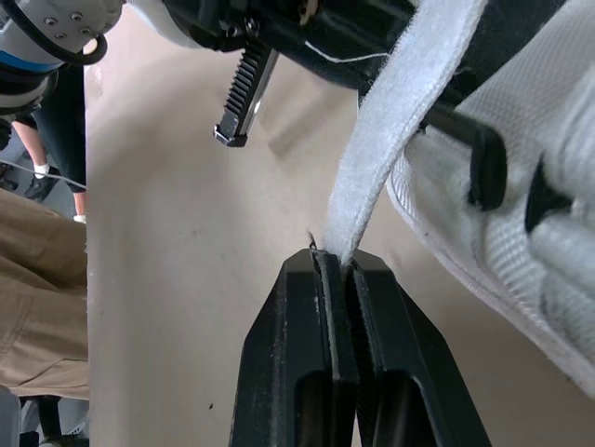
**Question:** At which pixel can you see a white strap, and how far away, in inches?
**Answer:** (390, 120), 2.7 inches

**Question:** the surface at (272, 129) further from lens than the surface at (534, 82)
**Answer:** Yep

